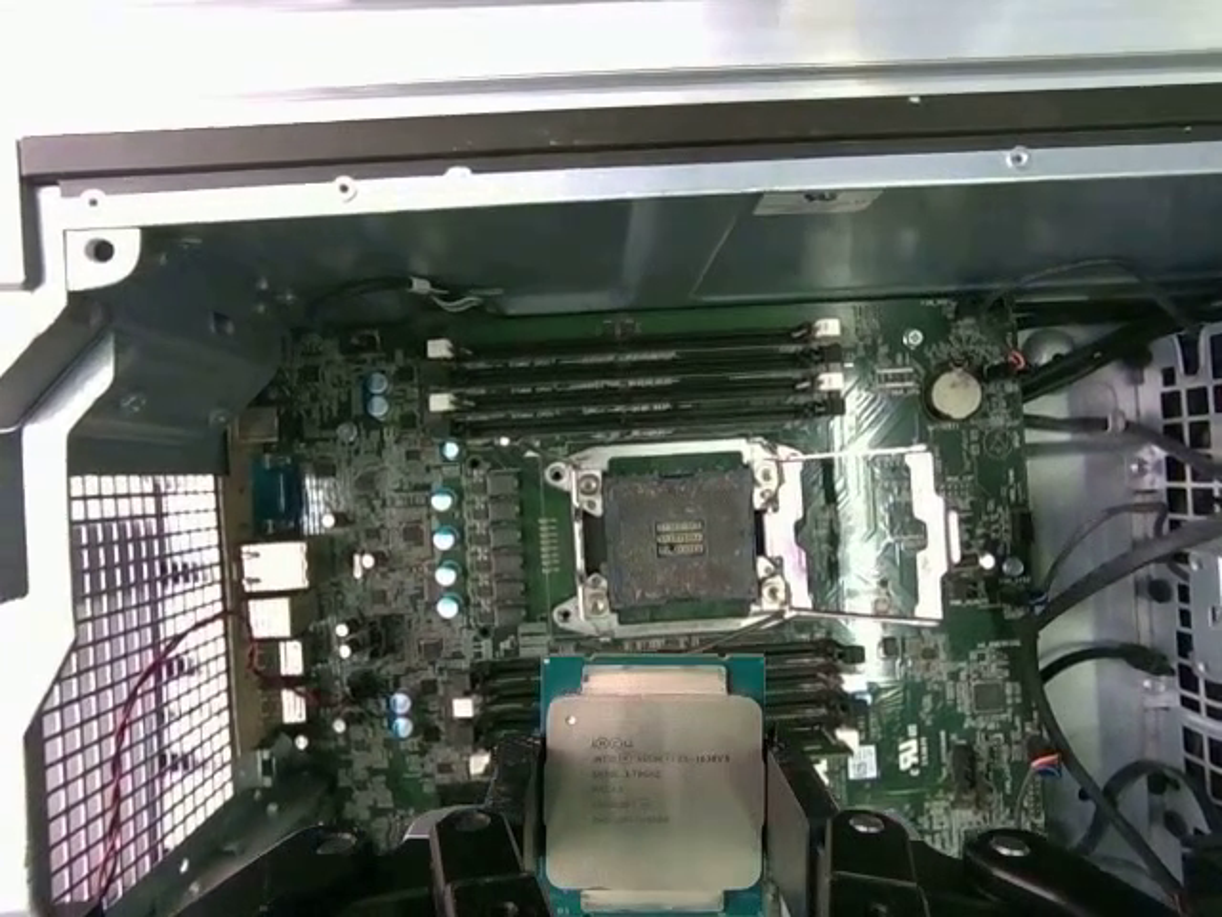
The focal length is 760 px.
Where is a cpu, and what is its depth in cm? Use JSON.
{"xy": [655, 786], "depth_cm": 14.7}
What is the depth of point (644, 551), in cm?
29.8
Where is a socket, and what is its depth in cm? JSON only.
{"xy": [667, 543], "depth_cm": 29.9}
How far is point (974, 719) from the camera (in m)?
0.304
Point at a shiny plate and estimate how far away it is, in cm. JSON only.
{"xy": [869, 535], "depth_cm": 30.3}
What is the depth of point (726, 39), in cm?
32.2
